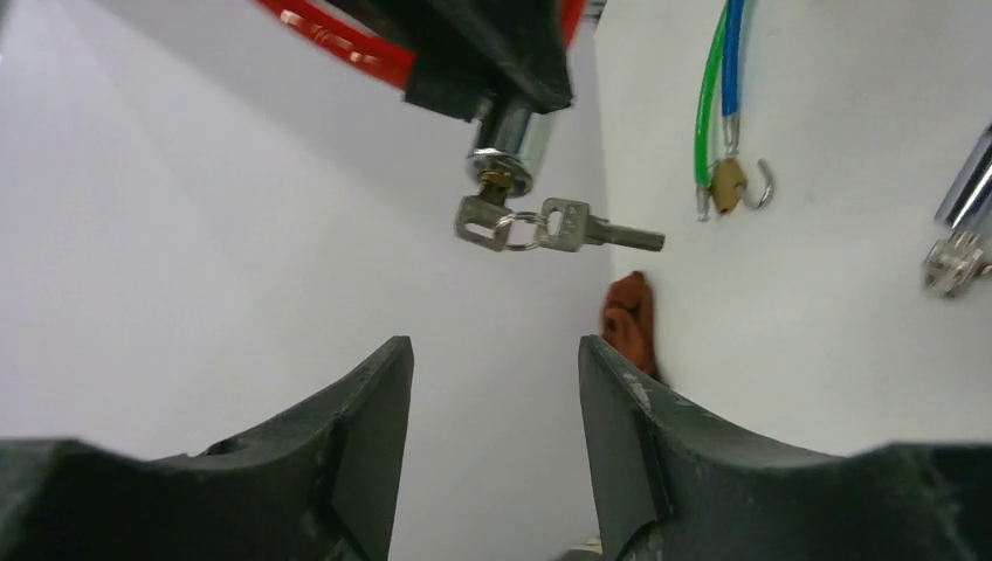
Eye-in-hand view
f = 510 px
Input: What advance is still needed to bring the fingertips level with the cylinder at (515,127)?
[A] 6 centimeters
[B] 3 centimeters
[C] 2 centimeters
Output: [A] 6 centimeters
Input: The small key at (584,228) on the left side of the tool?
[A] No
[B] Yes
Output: [A] No
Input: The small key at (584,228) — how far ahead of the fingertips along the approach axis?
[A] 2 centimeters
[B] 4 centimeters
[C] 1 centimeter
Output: [B] 4 centimeters
